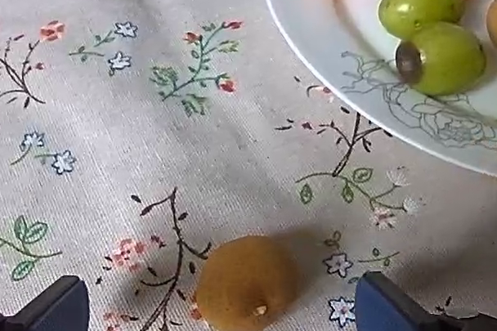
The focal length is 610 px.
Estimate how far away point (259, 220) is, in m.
0.194
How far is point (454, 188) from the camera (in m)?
0.204
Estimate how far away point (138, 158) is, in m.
0.205
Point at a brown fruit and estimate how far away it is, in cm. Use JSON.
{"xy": [248, 280], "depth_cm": 15.9}
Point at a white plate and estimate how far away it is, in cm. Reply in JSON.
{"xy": [326, 18], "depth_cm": 24.1}
